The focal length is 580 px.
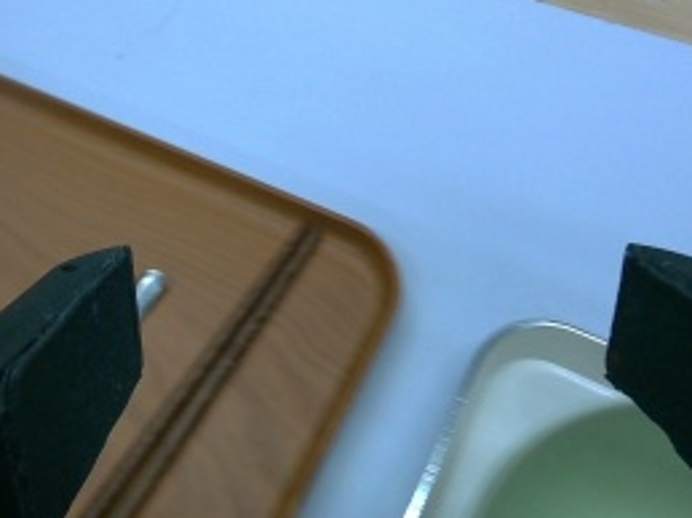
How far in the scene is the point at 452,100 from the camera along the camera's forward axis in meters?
0.31

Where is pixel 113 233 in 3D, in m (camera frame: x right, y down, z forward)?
(-0.101, -0.011, 0.249)

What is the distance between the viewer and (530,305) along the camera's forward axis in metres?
0.24

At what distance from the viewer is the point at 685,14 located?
1.270 feet

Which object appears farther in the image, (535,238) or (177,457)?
(535,238)

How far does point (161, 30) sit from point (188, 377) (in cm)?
22.0

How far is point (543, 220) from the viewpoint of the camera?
0.27m

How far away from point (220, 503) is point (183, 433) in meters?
0.03

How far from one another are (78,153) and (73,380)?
231 mm

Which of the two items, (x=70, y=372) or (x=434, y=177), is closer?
(x=70, y=372)

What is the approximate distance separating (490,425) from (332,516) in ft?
0.21

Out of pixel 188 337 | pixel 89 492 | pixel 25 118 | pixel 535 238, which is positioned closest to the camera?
pixel 89 492

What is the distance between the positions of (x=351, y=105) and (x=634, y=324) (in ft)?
0.76

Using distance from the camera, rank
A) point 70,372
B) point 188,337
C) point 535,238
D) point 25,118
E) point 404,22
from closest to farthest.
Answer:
point 70,372 < point 188,337 < point 535,238 < point 25,118 < point 404,22

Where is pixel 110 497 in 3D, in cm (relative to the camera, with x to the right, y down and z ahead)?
(-7.8, 7.9, 19.2)

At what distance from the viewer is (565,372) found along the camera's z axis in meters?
0.23

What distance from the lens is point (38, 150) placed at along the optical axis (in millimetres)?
274

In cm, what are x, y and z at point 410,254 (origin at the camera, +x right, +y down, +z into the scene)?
(2.8, -0.2, 25.3)

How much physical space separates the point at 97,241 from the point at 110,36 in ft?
0.49

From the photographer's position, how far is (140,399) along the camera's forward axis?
0.690ft

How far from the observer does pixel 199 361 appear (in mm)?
219

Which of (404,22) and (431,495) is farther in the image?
(404,22)

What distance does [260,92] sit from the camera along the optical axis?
30.6 cm
